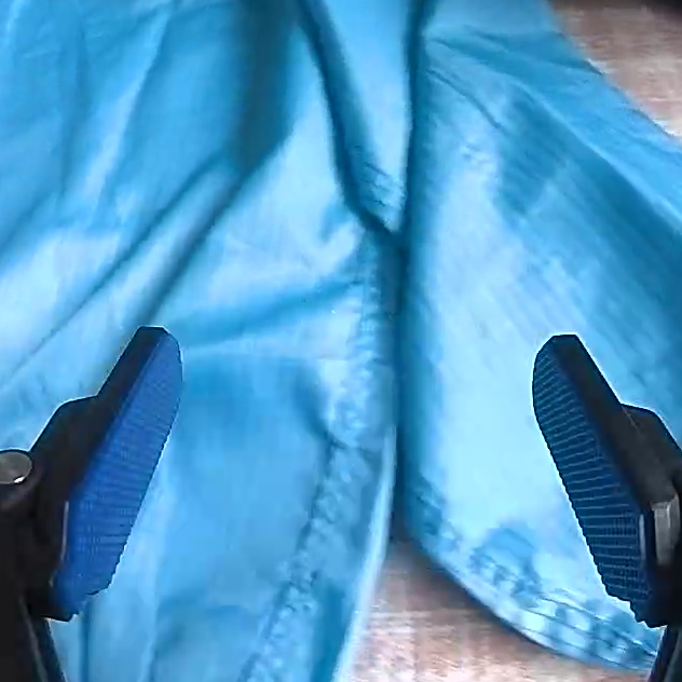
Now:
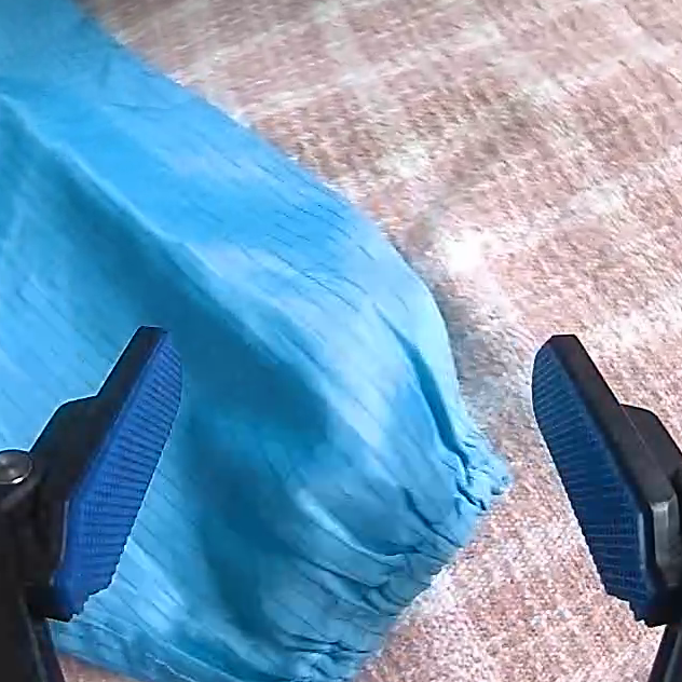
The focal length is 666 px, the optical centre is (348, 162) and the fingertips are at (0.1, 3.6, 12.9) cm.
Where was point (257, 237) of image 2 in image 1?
out of view
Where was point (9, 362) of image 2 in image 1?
[520, 338]
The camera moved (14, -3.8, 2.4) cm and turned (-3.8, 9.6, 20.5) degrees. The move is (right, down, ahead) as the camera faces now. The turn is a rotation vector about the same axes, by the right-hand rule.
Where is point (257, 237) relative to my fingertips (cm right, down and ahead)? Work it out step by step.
Same point in image 1: out of view, so can't triangulate
Depth by eye ~ 17.5 cm
Right of the camera = (x - centre x) * depth / focal length = (257 - 348) * 17.5 / 666 = -2.4 cm
Down from the camera = (y - centre y) * depth / focal length = (237 - 162) * 17.5 / 666 = 2.0 cm
Offset = (right, down, depth) - fingertips = (-2.4, 2.0, 17.5) - (0.1, 3.6, 12.9) = (-2.5, -1.6, 4.6) cm
If I closed now, would that point be between the fingertips? no
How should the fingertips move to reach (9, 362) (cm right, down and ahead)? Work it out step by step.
Same point in image 1: (520, 338)
Lens distortion: too large to triangulate
Depth by eye ~ 18.2 cm
Right of the camera ~ -10.6 cm
Down from the camera ~ 6.2 cm
Offset = (right, down, depth) - fingertips = (-10.6, 6.2, 18.2) - (0.1, 3.6, 12.9) = (-10.7, 2.6, 5.3) cm
If I closed now, would that point be between the fingertips? no
